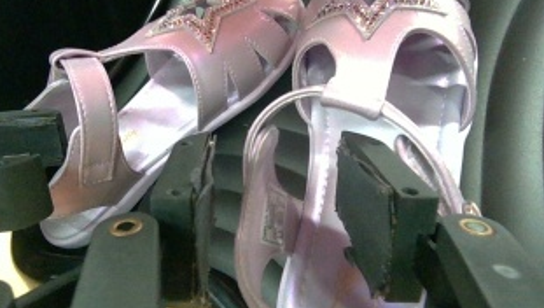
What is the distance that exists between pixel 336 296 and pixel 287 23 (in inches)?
5.22

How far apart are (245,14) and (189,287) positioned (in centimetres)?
14.4

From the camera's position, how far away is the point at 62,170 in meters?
0.145

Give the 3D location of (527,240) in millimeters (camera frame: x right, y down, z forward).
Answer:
(84, 29, 133)

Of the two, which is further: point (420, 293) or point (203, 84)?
point (203, 84)

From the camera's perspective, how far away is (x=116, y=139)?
0.151 meters

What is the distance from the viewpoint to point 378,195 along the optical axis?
3.13 inches

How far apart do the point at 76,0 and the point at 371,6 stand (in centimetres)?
125.1

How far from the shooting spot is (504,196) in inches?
5.57

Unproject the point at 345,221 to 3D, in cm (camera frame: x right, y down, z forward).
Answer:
(1.9, 1.7, 10.1)

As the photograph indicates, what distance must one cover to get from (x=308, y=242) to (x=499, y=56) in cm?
11.4

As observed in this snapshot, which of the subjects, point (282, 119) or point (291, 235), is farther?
point (282, 119)

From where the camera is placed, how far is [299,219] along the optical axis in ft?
0.469

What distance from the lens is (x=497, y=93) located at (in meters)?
0.159

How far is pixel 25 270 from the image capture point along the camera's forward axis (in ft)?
0.592

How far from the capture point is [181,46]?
0.167 m

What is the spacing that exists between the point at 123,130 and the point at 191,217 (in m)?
0.143

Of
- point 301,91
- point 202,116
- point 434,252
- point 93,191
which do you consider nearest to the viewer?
point 434,252

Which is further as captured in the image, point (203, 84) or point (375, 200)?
point (203, 84)

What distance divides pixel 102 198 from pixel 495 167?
0.162m

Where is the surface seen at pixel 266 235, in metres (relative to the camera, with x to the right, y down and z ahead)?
(-0.002, 0.025, 0.118)

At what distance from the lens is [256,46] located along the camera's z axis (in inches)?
7.15

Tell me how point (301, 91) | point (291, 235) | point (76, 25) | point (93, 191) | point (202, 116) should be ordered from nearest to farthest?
point (301, 91) → point (291, 235) → point (93, 191) → point (202, 116) → point (76, 25)
